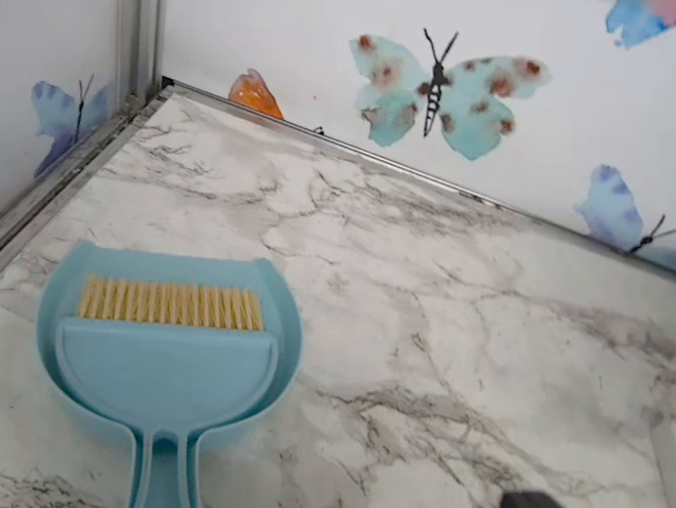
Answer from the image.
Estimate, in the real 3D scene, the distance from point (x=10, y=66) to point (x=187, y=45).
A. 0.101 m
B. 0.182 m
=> B
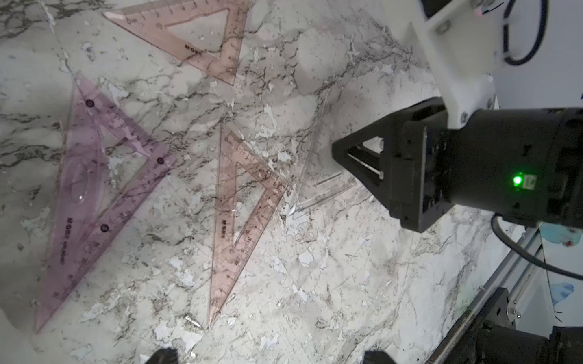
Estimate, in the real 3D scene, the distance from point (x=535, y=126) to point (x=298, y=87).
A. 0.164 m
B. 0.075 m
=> A
